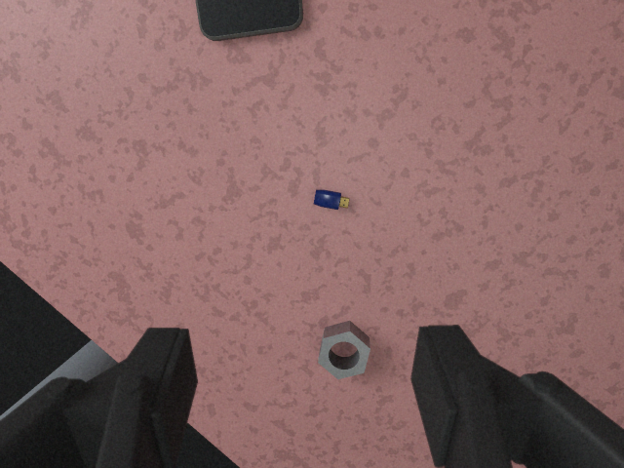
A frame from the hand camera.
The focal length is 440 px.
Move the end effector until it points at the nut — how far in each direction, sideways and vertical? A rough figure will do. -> 3 centimetres right, then 19 centimetres down.
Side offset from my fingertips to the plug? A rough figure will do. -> 2 centimetres right.
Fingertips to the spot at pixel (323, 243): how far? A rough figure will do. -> 24 centimetres.
